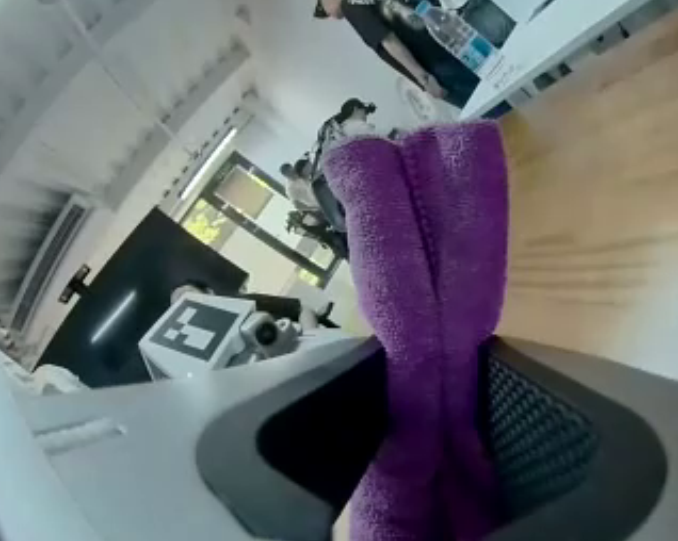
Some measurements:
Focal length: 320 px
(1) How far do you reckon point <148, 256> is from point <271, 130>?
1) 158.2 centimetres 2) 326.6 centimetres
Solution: 2
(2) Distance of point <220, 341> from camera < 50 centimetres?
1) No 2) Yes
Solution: 2
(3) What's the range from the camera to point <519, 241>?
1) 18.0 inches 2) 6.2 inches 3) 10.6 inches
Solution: 3
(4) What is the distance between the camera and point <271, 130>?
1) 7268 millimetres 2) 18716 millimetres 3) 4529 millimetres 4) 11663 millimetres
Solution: 3
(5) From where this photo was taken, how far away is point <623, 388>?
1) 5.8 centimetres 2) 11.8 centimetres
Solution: 1
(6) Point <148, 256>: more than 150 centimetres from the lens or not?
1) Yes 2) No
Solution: 1
